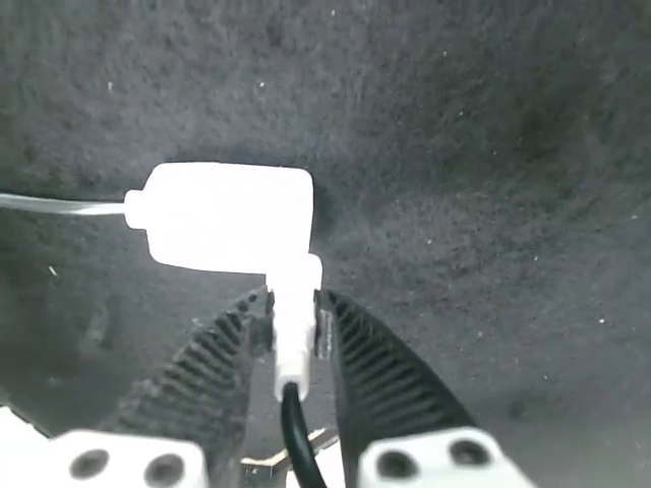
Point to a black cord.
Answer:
(293, 417)

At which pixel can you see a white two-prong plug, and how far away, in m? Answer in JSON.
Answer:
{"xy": [293, 295], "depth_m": 0.126}

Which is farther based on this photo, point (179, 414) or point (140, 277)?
point (140, 277)

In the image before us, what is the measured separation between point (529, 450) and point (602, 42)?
205mm

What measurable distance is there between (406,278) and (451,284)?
0.017m

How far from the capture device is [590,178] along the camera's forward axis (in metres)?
0.144

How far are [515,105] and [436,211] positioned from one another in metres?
0.040

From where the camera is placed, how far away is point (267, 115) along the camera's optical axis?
0.132m

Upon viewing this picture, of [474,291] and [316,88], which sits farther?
[474,291]

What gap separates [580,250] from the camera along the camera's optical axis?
160 millimetres

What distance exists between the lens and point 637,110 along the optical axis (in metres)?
0.130

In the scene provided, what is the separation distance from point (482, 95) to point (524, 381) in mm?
137

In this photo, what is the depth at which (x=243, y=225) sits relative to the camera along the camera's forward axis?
0.136 metres

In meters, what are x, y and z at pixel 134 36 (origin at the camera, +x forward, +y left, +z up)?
(0.120, 0.048, 0.052)

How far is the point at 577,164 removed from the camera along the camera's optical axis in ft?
0.461

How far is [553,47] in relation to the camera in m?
0.120

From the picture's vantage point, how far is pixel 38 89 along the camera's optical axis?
0.129 m

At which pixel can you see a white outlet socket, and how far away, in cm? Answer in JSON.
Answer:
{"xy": [229, 218], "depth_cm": 13.6}

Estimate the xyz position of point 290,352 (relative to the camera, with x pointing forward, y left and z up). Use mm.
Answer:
(118, 7, -30)

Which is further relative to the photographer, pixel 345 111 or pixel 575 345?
pixel 575 345
